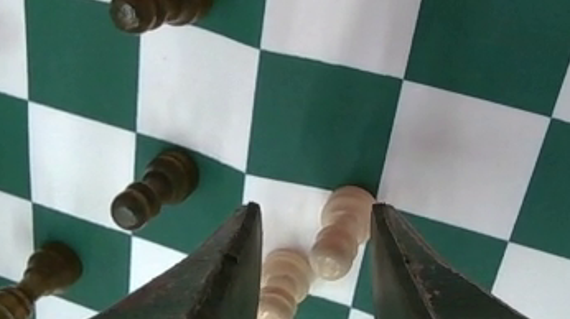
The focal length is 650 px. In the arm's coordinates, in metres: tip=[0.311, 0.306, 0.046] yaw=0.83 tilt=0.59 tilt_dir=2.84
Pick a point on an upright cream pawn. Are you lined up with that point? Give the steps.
Upright cream pawn: at (343, 229)
Going straight down, the gripper lands at: (347, 169)
Error right in the picture ≈ 0.002 m
Error up in the picture ≈ -0.010 m
Picture right, in the arm's axes = (cos(yaw), sin(yaw)) = (cos(0.83), sin(0.83)) = (0.675, 0.738)
Picture up, in the arm's axes = (-sin(yaw), cos(yaw)) = (-0.738, 0.675)
Move = error right * picture right + error up * picture up = 0.002 * (0.675, 0.738) + (-0.010) * (-0.738, 0.675) = (0.009, -0.005) m
Target = tip + move = (0.311, 0.306) + (0.009, -0.005) = (0.320, 0.301) m
Distance to move = sqrt(0.009^2 + (-0.005)^2) = 0.010 m
Lined up (within 0.02 m)? 0.010 < 0.02, so yes
